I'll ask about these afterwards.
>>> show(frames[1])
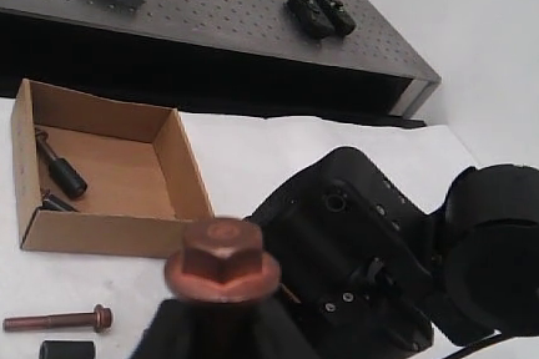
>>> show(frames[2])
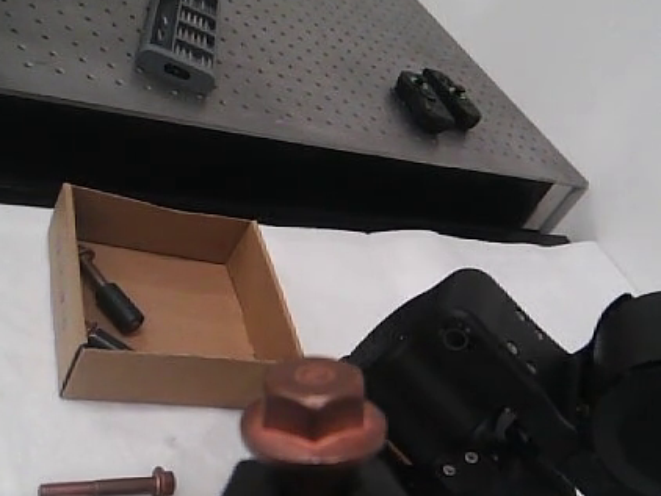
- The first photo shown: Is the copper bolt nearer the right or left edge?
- Left.
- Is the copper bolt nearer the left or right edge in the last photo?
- Left.
